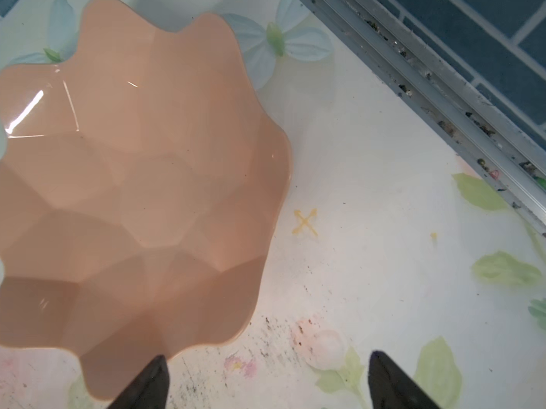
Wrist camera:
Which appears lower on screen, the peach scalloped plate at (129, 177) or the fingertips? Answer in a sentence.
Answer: In the shot, the fingertips appear lower than the peach scalloped plate at (129, 177).
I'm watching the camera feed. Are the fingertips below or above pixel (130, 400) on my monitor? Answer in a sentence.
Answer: In the photo, the fingertips are above pixel (130, 400).
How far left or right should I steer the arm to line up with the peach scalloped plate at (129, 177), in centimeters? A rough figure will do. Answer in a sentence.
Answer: Laterally, the peach scalloped plate at (129, 177) lies away from the gripper tips by 13 centimeters left.
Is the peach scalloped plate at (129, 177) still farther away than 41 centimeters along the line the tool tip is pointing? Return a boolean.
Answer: False
